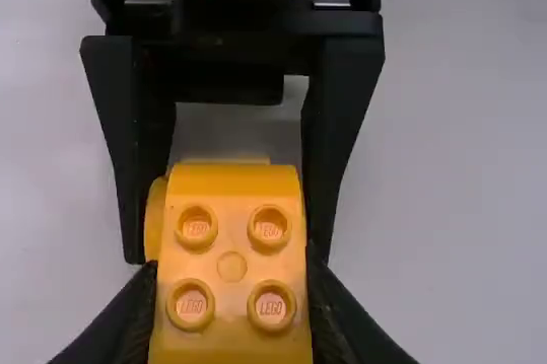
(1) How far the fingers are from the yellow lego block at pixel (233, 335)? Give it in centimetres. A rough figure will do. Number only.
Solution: 2
